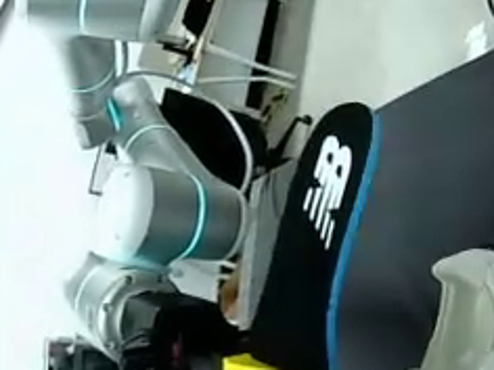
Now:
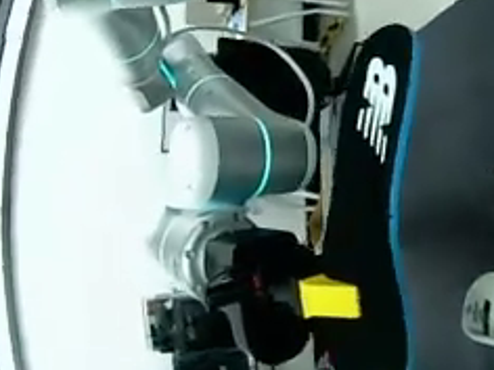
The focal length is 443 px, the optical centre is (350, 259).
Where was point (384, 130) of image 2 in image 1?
[332, 214]
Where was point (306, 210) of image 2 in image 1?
[220, 277]
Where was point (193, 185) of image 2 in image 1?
[122, 235]
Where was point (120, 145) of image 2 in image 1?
[53, 176]
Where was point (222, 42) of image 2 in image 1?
[169, 93]
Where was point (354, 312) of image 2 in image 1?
out of view
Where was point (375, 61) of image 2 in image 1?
[330, 140]
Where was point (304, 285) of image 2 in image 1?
[228, 363]
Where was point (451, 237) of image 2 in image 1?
[376, 329]
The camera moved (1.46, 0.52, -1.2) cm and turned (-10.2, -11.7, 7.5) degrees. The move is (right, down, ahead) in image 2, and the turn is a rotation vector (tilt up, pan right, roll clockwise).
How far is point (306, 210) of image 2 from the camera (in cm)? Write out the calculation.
In image 1: (220, 277)
Lens distortion: small
Corrected for the turn = (220, 277) rotated by (10.2, 11.7, -7.5) degrees = (312, 209)
Parallax in x = 312 - 306 = 6 px, too small to triangulate
Depth ≈ 344.5 cm
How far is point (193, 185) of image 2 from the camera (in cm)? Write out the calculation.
In image 1: (122, 235)
Lens distortion: too large to triangulate
Depth ≈ 45.8 cm
